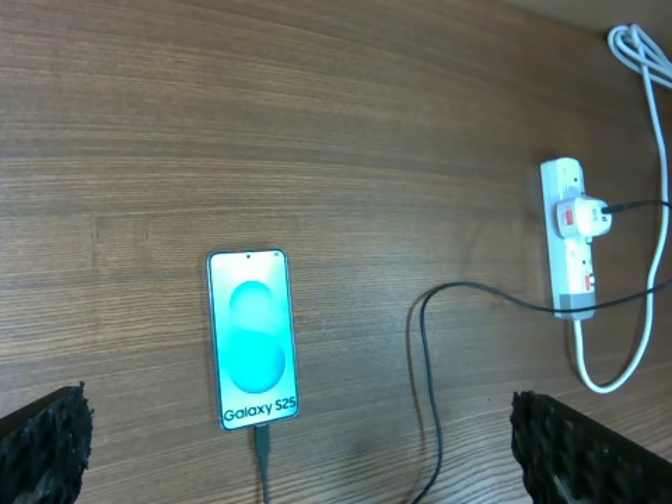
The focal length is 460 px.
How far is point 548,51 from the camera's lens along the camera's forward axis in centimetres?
65.0

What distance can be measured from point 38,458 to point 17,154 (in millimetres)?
315

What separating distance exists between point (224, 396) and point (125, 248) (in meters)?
0.142

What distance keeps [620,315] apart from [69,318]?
699 mm

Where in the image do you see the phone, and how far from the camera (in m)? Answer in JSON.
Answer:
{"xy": [251, 340], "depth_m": 0.378}

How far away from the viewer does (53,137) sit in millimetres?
325

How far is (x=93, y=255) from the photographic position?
13.03 inches

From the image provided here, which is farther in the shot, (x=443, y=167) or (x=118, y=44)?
(x=443, y=167)

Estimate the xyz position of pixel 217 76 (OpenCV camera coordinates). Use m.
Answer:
(-0.105, -0.156, 0.396)

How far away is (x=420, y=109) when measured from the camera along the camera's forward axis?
0.515 metres

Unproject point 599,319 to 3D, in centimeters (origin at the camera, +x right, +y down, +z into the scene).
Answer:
(36.4, 9.4, 64.4)

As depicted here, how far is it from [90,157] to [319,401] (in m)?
0.282

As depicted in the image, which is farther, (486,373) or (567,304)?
(567,304)

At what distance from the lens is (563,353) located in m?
0.596

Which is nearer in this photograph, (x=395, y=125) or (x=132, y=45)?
(x=132, y=45)

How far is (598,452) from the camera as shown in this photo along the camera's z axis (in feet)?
0.244

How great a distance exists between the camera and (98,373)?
0.324m

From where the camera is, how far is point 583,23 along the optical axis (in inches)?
27.27
